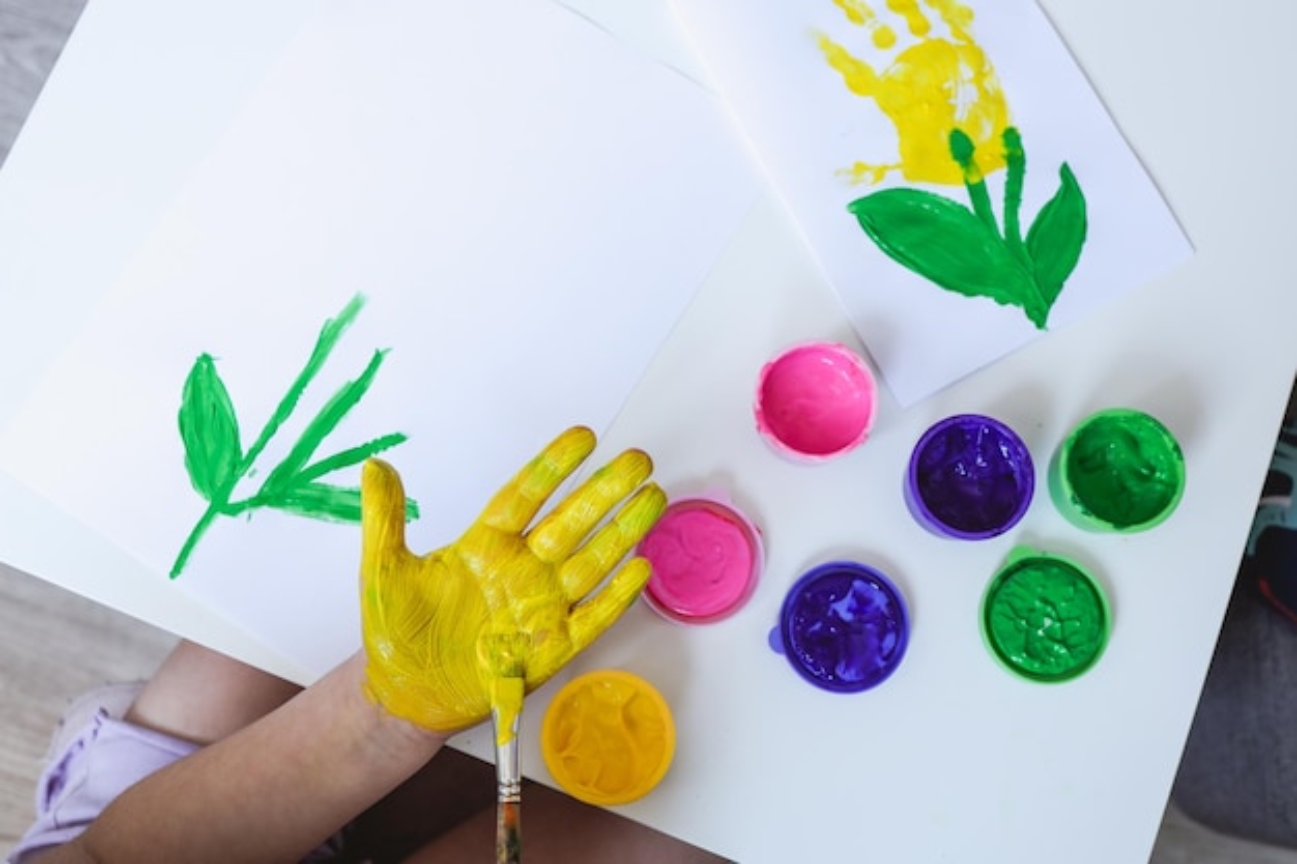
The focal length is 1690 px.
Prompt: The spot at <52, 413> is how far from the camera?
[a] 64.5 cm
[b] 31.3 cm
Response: [a] 64.5 cm

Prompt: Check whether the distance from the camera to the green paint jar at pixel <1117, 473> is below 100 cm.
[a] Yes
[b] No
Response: [a] Yes

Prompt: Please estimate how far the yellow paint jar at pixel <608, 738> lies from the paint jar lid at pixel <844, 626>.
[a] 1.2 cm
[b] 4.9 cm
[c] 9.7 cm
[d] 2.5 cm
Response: [c] 9.7 cm

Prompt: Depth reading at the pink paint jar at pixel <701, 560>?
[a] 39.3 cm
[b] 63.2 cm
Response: [b] 63.2 cm

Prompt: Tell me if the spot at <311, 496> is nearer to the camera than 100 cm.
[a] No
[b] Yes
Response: [b] Yes

